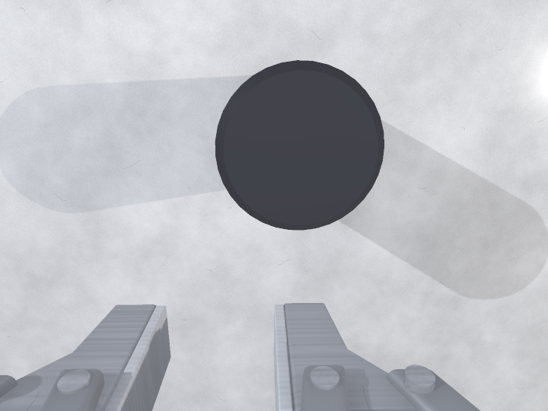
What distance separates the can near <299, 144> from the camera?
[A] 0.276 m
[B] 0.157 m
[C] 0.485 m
[B]

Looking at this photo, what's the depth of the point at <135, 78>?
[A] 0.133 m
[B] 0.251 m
[B]

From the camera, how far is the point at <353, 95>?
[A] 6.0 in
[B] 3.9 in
[A]

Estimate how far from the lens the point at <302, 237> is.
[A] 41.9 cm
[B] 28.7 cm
[B]

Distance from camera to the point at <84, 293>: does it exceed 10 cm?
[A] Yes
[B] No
[A]

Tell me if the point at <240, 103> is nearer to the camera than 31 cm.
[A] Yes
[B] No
[A]

